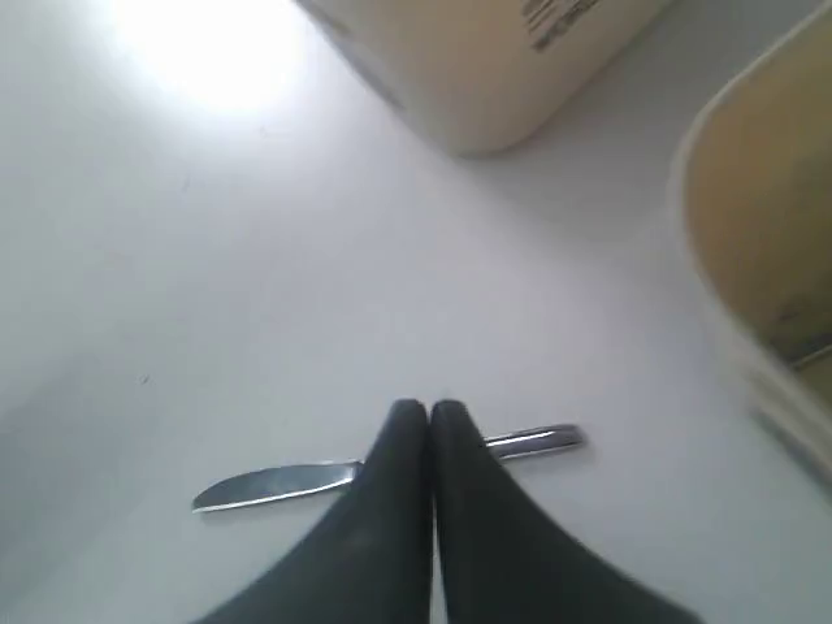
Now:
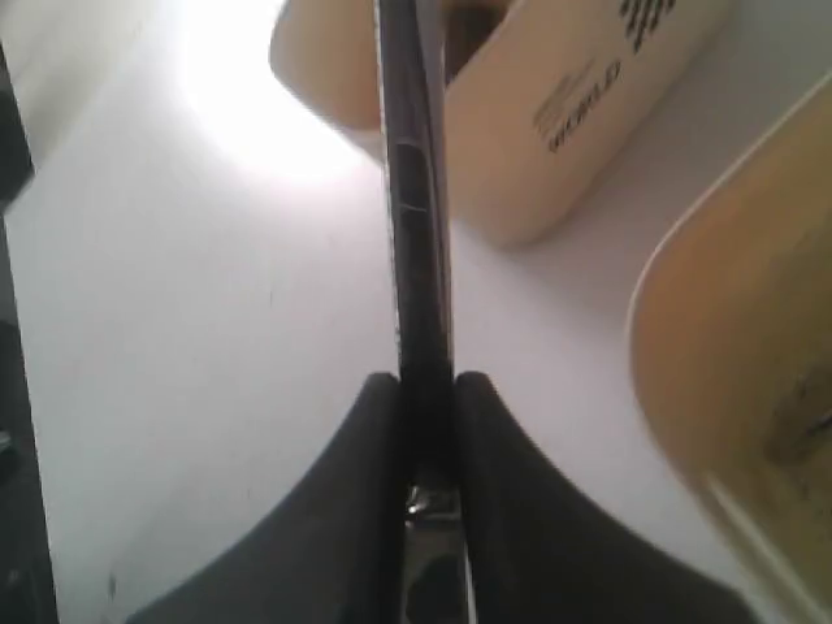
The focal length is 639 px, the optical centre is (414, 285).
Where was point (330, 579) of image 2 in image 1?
on the gripper
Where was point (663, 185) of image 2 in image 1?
[675, 54]
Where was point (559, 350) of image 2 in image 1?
[539, 221]
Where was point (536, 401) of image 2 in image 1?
[507, 272]
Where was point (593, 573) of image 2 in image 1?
on the gripper
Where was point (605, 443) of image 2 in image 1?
[579, 321]
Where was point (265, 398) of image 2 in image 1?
[187, 247]
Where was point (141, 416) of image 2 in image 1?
[30, 256]
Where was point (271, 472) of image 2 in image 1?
[189, 327]
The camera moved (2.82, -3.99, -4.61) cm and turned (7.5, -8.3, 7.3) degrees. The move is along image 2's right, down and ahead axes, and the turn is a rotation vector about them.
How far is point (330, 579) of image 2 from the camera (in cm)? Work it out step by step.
Same point in image 1: it moves with the camera, so can't triangulate
Depth ≈ 6.7 cm
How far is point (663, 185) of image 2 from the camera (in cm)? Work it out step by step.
Same point in image 1: (675, 54)
Lens distortion: small
With the camera's turn undone = (675, 54) rotated by (-7.5, 8.3, -7.3) degrees = (748, 95)
Shift in y = 95 - 185 = -90 px
Pixels from centre = 95 - 285 = -190 px
Depth = (focal length × move down - pixels from centre × move ahead) / shift = (639 × (-3.99) - (-190) × (-4.61)) / (-90) = (-2549.61 - 875.9) / (-90) = -3425.51 / (-90) = 38.1 cm
